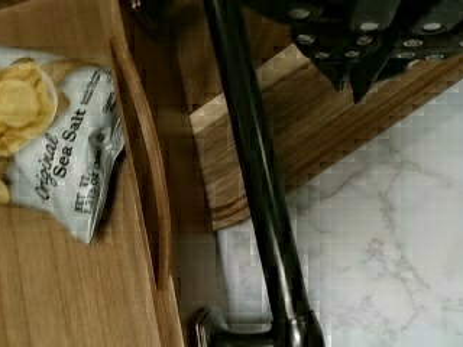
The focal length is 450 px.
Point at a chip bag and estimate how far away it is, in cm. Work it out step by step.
Location: (38, 142)
Endpoints: (14, 202), (43, 53)
Size in the image = √((43 - 14)² + (202 - 53)²) = 152 px
Actual size ≈ 10.3 cm
Depth = focal length × actual size / size in the image = 450 × 10.3 / 152 = 30.5 cm
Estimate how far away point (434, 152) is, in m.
0.321
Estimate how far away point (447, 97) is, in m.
0.323
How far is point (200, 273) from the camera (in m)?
0.270
